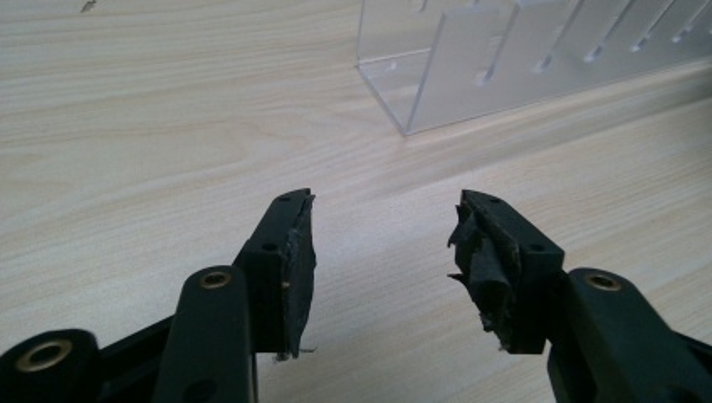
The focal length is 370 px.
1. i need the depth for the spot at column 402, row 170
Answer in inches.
The spot at column 402, row 170 sits about 7.4 inches away.
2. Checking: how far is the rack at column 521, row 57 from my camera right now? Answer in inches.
It's about 7.3 inches away.
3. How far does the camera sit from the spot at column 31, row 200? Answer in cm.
It's about 15.7 centimeters away.
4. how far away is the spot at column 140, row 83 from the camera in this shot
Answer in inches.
Roughly 8.0 inches from the viewpoint.
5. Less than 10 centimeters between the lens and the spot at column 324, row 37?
no
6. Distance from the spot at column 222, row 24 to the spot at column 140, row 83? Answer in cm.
Estimated: 7.1 centimeters.
